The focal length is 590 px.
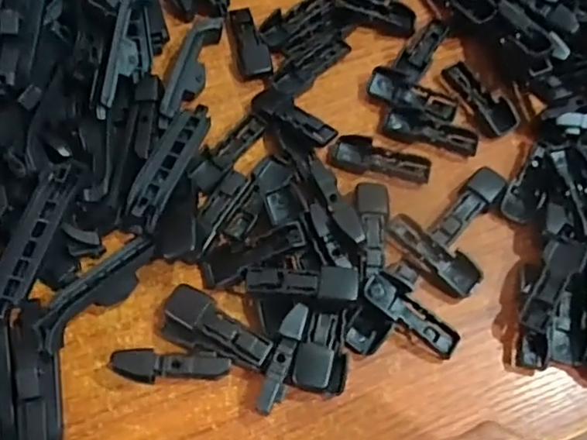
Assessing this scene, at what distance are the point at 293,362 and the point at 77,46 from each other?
0.617ft

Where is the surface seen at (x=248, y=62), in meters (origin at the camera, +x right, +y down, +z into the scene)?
(-0.025, -0.088, 0.330)

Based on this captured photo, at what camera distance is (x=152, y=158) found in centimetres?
29.5

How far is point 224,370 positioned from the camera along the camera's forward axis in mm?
258

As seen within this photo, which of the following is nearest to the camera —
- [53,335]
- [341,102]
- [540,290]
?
[53,335]

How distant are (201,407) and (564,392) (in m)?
0.165

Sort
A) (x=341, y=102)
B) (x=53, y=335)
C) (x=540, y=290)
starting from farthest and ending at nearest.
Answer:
(x=341, y=102) → (x=540, y=290) → (x=53, y=335)

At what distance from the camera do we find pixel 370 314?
0.906 ft

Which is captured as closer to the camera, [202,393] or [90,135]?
[202,393]

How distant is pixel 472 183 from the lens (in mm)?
306

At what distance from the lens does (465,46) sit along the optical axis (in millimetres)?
356

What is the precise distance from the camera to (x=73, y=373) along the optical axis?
26.4 centimetres

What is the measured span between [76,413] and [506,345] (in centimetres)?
19.7

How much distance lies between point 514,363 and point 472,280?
0.042 m

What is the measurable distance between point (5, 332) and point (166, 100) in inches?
5.38

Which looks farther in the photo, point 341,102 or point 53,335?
point 341,102

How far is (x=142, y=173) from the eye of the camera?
29.0 centimetres

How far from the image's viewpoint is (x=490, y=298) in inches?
11.36

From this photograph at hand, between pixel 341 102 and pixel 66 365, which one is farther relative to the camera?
pixel 341 102

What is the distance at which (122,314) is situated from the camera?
0.276 metres

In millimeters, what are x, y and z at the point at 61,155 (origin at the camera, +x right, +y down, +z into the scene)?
(-115, -32, 293)

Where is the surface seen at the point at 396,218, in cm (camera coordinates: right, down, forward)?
(5.2, -0.1, 29.7)

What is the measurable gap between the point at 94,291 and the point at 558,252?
0.220 m
